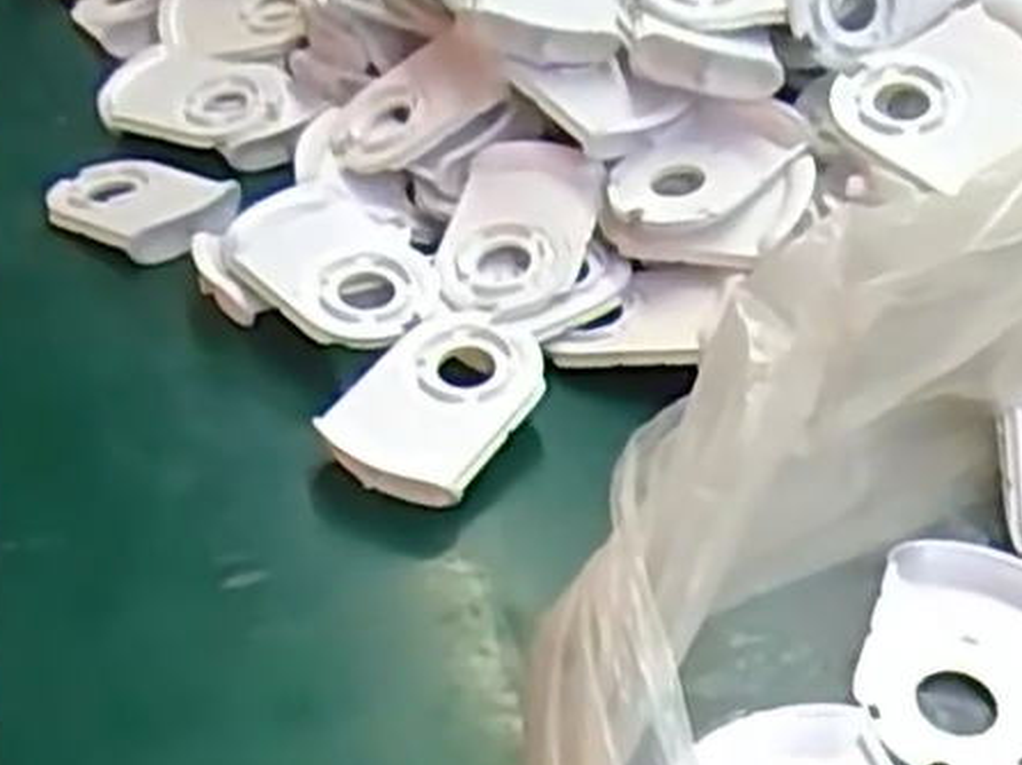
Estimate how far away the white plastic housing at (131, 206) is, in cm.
58.3
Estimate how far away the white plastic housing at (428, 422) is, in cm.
48.0
